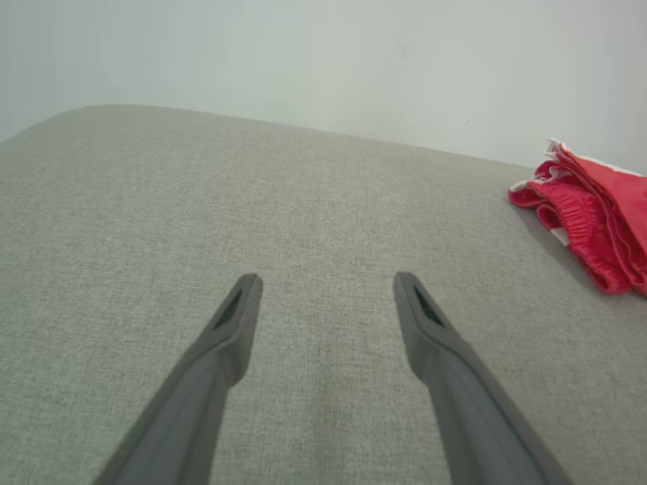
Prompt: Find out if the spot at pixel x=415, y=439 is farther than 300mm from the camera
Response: No

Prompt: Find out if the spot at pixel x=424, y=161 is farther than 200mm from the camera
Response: Yes

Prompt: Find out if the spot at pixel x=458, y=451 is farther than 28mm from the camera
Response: Yes

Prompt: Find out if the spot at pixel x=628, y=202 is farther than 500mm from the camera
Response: No

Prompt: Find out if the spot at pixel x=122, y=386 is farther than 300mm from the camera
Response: No

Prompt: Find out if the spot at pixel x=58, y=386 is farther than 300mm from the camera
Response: No

